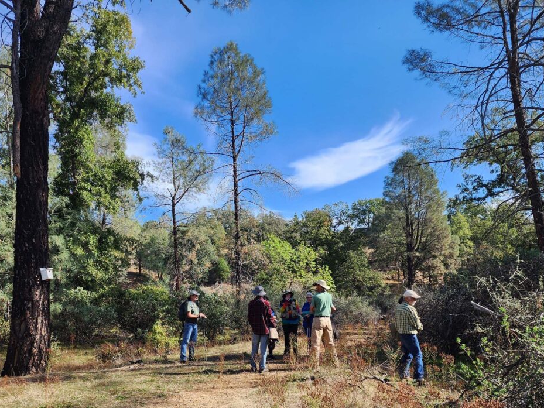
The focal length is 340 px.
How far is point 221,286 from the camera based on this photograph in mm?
17080

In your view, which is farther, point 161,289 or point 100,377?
point 161,289

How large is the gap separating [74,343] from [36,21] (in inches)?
434

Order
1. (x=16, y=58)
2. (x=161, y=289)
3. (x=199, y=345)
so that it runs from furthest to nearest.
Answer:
(x=161, y=289) → (x=199, y=345) → (x=16, y=58)

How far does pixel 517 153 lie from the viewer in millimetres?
11443

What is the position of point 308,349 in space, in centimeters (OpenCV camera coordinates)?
(77, 320, 749)

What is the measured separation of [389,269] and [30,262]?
115ft

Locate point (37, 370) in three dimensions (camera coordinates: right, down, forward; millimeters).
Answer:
(-4336, 3080, 5864)

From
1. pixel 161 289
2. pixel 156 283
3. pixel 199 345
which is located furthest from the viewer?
pixel 156 283

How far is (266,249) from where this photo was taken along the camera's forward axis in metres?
14.3

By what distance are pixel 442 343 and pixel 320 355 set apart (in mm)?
3077

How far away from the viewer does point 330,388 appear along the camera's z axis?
4.52m

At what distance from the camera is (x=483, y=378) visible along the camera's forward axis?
3.82 m

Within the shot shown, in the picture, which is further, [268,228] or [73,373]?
[268,228]

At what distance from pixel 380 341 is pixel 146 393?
253 inches

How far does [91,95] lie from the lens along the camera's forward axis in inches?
575

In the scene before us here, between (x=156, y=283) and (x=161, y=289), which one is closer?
(x=161, y=289)

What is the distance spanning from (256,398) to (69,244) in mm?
13078

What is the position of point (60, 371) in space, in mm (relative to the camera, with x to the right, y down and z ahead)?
(-4221, 3335, 6345)

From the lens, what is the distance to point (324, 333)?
6874mm

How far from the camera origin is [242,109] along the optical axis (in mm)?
14156

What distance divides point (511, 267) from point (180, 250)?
17461 millimetres

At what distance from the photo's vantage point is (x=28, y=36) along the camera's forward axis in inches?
235
